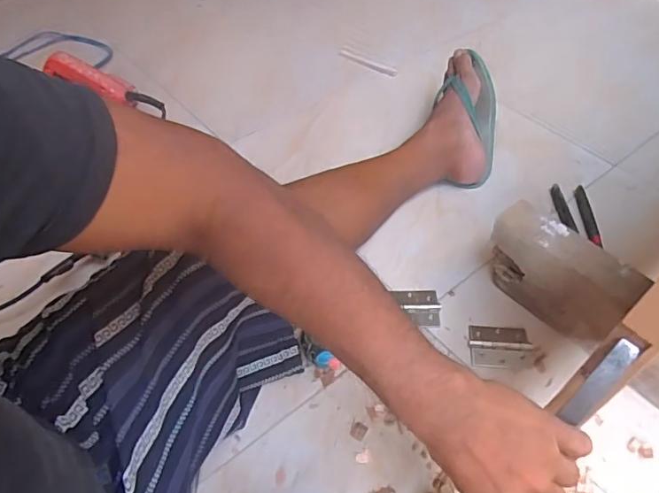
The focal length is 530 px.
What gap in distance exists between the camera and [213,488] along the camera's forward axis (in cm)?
59.8

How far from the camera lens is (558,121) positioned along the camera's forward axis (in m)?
0.992

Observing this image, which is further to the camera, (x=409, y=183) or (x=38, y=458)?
(x=409, y=183)

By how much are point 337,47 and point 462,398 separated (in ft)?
3.262

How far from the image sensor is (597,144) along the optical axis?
93.8 centimetres

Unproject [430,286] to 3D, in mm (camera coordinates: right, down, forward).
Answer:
(145, 56, 753)

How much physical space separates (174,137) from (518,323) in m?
0.527

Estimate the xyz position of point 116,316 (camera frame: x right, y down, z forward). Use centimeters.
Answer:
(-21.9, 7.1, 55.0)

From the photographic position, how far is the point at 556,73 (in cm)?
107.7

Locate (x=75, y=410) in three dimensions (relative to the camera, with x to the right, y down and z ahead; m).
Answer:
(-0.227, 0.146, 0.483)

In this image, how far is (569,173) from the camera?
2.886 ft

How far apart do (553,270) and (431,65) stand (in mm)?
623

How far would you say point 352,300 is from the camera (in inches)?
15.05

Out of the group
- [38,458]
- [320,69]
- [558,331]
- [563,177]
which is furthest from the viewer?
[320,69]

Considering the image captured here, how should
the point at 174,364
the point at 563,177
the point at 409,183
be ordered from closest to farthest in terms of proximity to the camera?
the point at 174,364
the point at 409,183
the point at 563,177

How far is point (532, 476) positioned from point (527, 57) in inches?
38.73

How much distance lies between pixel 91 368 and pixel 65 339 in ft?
0.151

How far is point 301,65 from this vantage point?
1.169m

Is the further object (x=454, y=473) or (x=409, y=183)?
(x=409, y=183)

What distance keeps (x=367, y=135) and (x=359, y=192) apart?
0.235m

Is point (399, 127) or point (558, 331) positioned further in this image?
point (399, 127)

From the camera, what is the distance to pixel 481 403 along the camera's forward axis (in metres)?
0.403

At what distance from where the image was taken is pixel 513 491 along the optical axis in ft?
1.287
